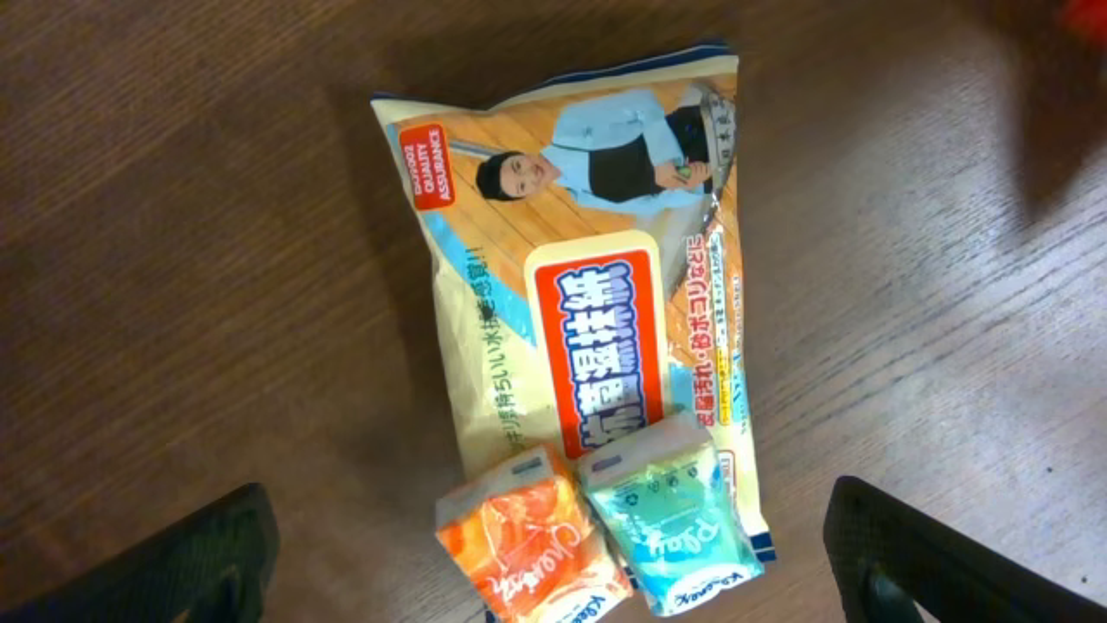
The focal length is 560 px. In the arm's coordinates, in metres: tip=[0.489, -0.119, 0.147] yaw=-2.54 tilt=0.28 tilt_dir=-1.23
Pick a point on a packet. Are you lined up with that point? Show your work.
Packet: at (521, 537)
Spot straight below the gripper: (529, 342)
Gap right in the image ≈ -0.003 m
Gap up in the image ≈ -0.072 m
Image right, in the arm's axes = (cos(yaw), sin(yaw)) = (cos(-2.54), sin(-2.54)) = (-0.824, -0.566)
Image up, in the arm's axes = (-sin(yaw), cos(yaw)) = (0.566, -0.824)
Move = gap right × image right + gap up × image up = -0.003 × (-0.824, -0.566) + (-0.072) × (0.566, -0.824) = (-0.038, 0.061) m
Target = tip + move = (0.489, -0.119) + (-0.038, 0.061) = (0.451, -0.058) m
Length of the move = √((-0.038)² + 0.061²) = 0.072 m
Lined up (within 0.02 m)? 0.072 ≥ 0.02, so no
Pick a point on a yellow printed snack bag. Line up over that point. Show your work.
Yellow printed snack bag: at (571, 189)
Spot straight below the gripper: (529, 342)
Gap right in the image ≈ 0.015 m
Gap up in the image ≈ 0.057 m
Image right, in the arm's axes = (cos(yaw), sin(yaw)) = (cos(-2.54), sin(-2.54)) = (-0.824, -0.566)
Image up, in the arm's axes = (-sin(yaw), cos(yaw)) = (0.566, -0.824)
Move = gap right × image right + gap up × image up = 0.015 × (-0.824, -0.566) + 0.057 × (0.566, -0.824) = (0.020, -0.055) m
Target = tip + move = (0.489, -0.119) + (0.020, -0.055) = (0.509, -0.174) m
Length of the move = √(0.020² + (-0.055)²) = 0.059 m
Lined up before the move (within 0.02 m)? 0.059 ≥ 0.02, so no
